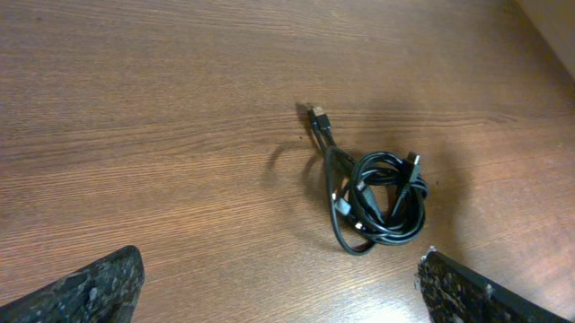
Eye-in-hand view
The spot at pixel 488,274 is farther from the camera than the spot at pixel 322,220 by 2.2 inches.
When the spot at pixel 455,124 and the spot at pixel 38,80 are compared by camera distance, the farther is the spot at pixel 455,124.
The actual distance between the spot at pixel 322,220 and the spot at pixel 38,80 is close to 12.0 inches.
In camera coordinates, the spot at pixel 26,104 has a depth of 10.0 inches.
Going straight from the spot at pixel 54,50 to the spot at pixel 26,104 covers 2.6 inches.
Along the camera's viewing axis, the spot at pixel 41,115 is 10.0 inches out.
